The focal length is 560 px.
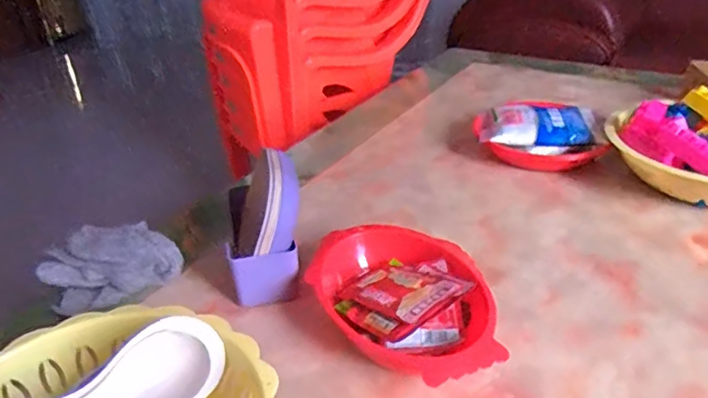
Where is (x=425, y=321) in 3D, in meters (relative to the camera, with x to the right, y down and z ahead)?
(0.060, 0.103, 0.472)

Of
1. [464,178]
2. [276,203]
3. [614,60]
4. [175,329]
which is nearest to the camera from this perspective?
[175,329]

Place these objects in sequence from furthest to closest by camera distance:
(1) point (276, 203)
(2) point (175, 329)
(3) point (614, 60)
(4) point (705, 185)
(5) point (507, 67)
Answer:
(3) point (614, 60) → (5) point (507, 67) → (4) point (705, 185) → (1) point (276, 203) → (2) point (175, 329)

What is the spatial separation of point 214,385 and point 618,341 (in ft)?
1.145

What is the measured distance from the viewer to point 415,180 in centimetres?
77.7

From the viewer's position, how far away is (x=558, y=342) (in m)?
0.504

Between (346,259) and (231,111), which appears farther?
(231,111)

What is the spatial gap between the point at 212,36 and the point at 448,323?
1255mm

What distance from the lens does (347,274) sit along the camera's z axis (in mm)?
557

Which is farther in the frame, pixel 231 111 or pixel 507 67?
pixel 231 111

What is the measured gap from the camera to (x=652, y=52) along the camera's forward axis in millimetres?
1583

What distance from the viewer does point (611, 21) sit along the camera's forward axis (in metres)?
1.578

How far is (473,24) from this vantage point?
1.797 meters

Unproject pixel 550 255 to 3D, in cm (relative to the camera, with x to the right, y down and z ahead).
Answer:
(21.4, 6.1, 61.3)

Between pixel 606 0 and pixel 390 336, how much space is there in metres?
1.490

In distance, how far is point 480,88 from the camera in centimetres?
109.7

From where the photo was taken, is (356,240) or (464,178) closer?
(356,240)

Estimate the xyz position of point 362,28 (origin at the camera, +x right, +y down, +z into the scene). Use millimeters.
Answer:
(20, -406, 1339)

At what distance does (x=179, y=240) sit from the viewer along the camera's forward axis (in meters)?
0.674

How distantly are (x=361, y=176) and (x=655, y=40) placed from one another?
1.204 meters

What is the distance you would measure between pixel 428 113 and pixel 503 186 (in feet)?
0.900

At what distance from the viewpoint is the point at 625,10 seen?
155.6 centimetres

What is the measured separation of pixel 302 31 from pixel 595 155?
0.713 m
